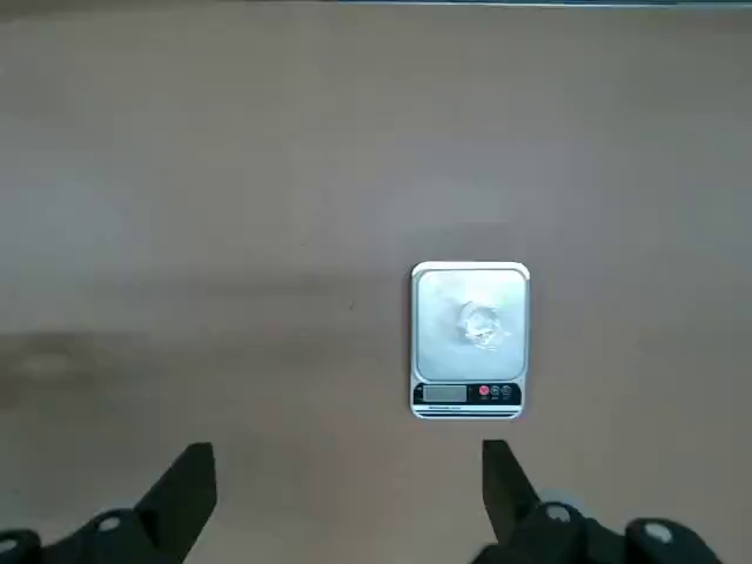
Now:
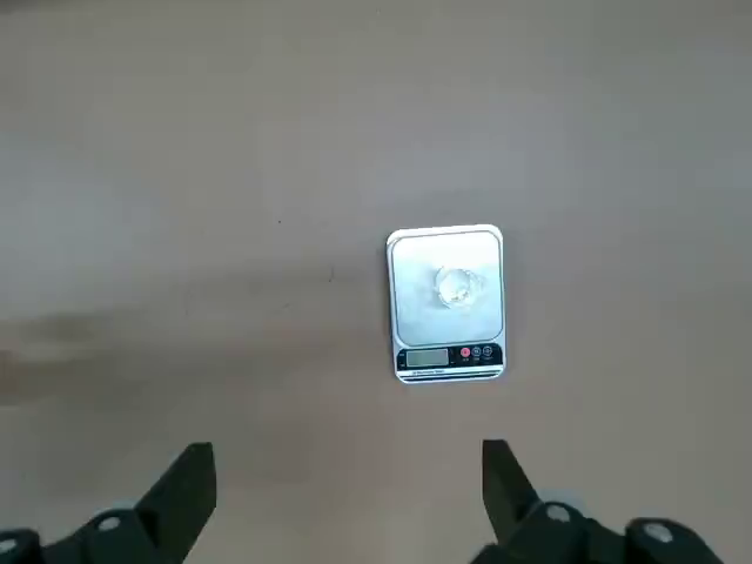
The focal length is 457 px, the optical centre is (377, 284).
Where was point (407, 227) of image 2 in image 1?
[433, 259]
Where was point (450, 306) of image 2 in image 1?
[473, 342]
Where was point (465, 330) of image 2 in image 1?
[486, 368]
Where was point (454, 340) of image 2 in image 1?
[473, 377]
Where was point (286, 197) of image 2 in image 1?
[314, 221]
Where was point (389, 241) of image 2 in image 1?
[414, 272]
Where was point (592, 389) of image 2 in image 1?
[609, 437]
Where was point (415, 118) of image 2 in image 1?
[450, 151]
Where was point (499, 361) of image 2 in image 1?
[518, 401]
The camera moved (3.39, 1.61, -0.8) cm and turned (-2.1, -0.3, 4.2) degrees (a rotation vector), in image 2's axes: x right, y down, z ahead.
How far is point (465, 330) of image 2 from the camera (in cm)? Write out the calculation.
Same point in image 1: (486, 368)
Lens distortion: small
Without the rotation = (486, 368) rotated by (2.1, 0.3, -4.2) degrees = (493, 343)
Disparity in x = 493 − 465 = 28 px
Pixels from centre = 493 − 377 = 116 px
Depth = (focal length × move right − pixels from centre × move ahead) ÷ disparity = (457 × 3.39 − 116 × (-0.8)) ÷ 28 = (1549.23 − (-92.8)) ÷ 28 = 1642.03 ÷ 28 = 58.6 cm
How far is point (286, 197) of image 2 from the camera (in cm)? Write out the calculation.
Same point in image 1: (314, 221)
Lens distortion: small
Without the rotation = (314, 221) rotated by (2.1, 0.3, -4.2) degrees = (311, 209)
Disparity in x = 311 − 286 = 25 px
Pixels from centre = 311 − 377 = -66 px
Depth = (focal length × move right − pixels from centre × move ahead) ÷ disparity = (457 × 3.39 − (-66) × (-0.8)) ÷ 25 = (1549.23 − 52.8) ÷ 25 = 1496.43 ÷ 25 = 59.9 cm
